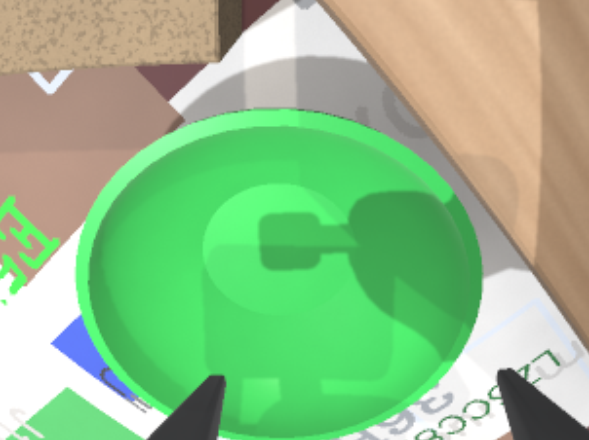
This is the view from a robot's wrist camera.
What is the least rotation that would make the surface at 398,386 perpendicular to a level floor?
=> Roughly 19 deg.
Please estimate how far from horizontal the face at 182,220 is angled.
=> Roughly 37 deg.
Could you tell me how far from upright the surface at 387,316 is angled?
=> Roughly 48 deg.
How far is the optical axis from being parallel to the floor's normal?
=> Roughly 27 deg.
